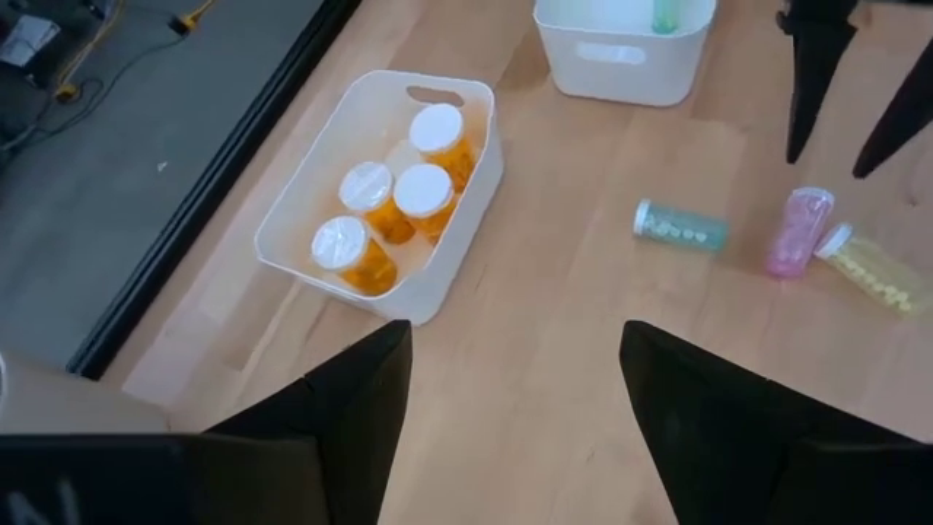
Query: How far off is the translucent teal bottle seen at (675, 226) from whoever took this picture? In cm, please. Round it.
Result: 36
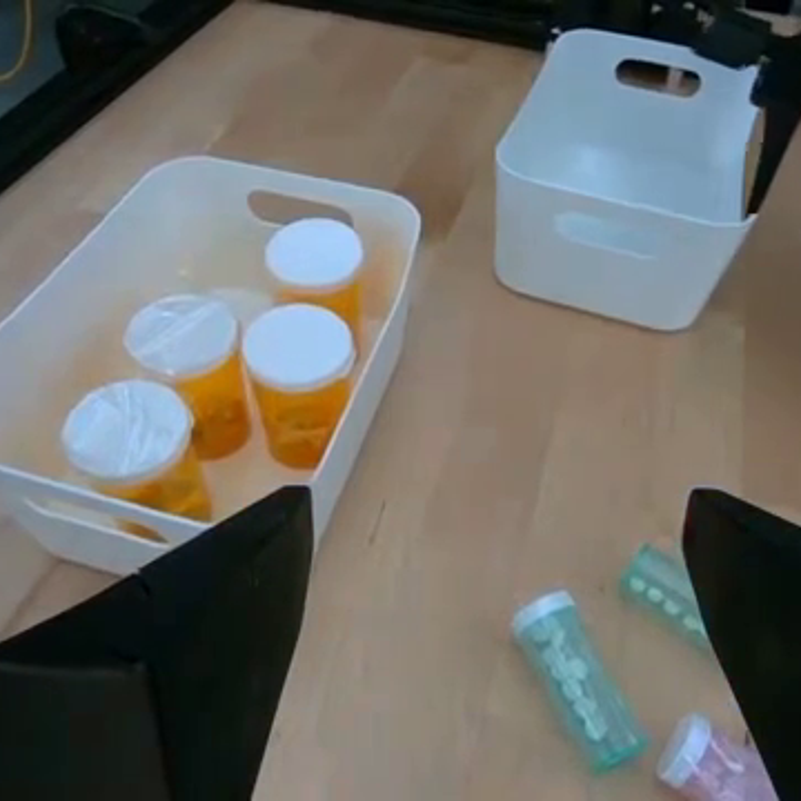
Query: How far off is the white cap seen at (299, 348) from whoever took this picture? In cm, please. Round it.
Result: 29
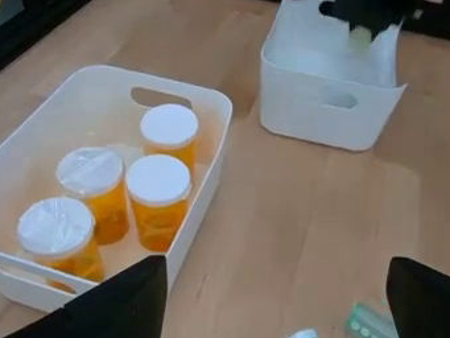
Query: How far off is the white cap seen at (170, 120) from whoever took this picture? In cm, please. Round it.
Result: 34
